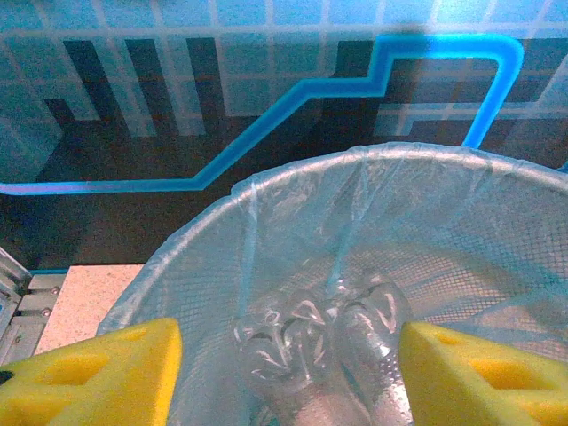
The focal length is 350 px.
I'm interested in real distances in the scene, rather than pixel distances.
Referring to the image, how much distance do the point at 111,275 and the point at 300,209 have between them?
1.188ft

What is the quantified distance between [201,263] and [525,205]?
175mm

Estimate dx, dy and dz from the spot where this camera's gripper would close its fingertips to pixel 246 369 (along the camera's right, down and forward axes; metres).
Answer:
(-0.025, 0.064, 0.122)

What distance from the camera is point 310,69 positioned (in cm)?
26.2

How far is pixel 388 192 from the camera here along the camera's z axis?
20.5 cm

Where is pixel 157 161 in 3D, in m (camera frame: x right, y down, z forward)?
(-0.120, -0.048, 0.328)

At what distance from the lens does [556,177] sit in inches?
6.78

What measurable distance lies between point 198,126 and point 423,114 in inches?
7.65

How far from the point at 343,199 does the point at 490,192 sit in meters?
0.082

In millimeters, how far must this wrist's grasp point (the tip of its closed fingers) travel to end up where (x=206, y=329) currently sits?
100

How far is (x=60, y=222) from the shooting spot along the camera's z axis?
0.395 m

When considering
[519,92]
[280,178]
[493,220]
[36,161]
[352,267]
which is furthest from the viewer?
[36,161]

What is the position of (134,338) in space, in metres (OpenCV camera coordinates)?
(-0.035, 0.029, 0.080)

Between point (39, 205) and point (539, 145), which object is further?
point (39, 205)

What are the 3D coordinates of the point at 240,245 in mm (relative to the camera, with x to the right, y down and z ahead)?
(-22, 17, 177)

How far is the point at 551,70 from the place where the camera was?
0.267 metres

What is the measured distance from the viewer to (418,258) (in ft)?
0.784

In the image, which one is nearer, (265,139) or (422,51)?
(422,51)

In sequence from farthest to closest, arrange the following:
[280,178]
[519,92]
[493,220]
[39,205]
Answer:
[39,205], [519,92], [493,220], [280,178]

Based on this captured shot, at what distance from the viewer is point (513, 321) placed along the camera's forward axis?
21.4cm

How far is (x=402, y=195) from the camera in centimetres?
20.8

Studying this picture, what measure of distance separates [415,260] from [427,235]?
0.022m

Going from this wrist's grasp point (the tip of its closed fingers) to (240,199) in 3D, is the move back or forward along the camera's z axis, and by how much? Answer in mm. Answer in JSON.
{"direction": "forward", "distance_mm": 71}

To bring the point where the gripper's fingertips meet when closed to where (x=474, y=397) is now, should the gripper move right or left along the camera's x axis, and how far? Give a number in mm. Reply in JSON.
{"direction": "right", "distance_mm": 31}

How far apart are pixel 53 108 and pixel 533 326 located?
0.379 metres

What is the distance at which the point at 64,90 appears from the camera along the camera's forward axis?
26.8 centimetres

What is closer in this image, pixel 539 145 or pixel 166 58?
pixel 166 58
